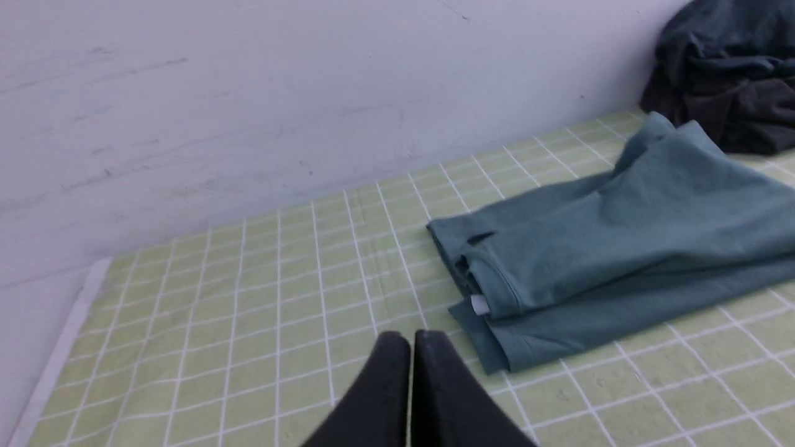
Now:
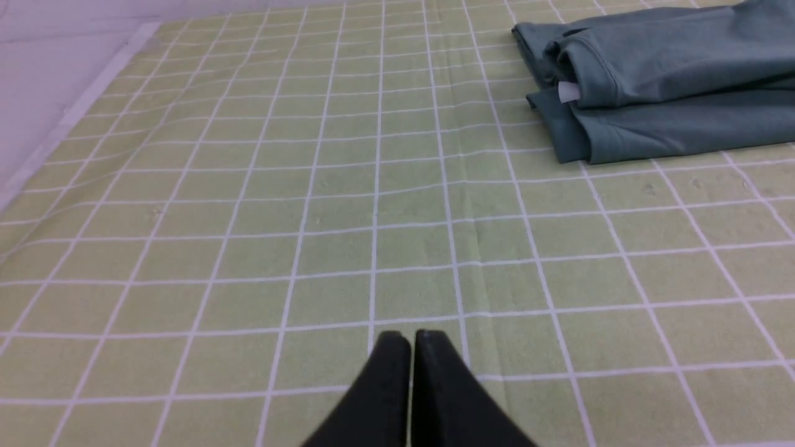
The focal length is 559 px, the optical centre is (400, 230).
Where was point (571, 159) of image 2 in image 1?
[495, 370]
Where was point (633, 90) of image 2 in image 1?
[531, 299]
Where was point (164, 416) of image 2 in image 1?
out of view
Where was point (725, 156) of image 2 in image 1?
[618, 347]
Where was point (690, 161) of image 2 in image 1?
[590, 356]
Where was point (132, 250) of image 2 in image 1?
out of view
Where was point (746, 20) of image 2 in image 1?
[610, 204]
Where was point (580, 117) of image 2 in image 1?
[494, 329]
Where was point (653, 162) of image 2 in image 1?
[562, 363]
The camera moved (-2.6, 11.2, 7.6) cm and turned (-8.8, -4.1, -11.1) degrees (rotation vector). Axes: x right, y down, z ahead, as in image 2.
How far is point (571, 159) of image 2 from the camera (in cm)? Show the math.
In image 1: (495, 370)
Lens distortion: small
Corrected for the turn = (495, 370) rotated by (8.8, 4.1, 11.1) degrees = (513, 302)
Disparity in y = 302 − 159 = 143 px
Pixels from centre = 302 − 230 = 72 px
Depth = (focal length × move down − pixels from centre × move ahead) ÷ disparity = (559 × 11.2 − 72 × 7.6) ÷ 143 = (6260.8 − 547.2) ÷ 143 = 5713.6 ÷ 143 = 40.0 cm
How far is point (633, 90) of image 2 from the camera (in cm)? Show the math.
In image 1: (531, 299)
Lens distortion: small
Corrected for the turn = (531, 299) rotated by (8.8, 4.1, 11.1) degrees = (564, 242)
Disparity in y = 242 − 90 = 152 px
Pixels from centre = 242 − 230 = 12 px
Depth = (focal length × move down − pixels from centre × move ahead) ÷ disparity = (559 × 11.2 − 12 × 7.6) ÷ 152 = (6260.8 − 91.2) ÷ 152 = 6169.6 ÷ 152 = 40.6 cm
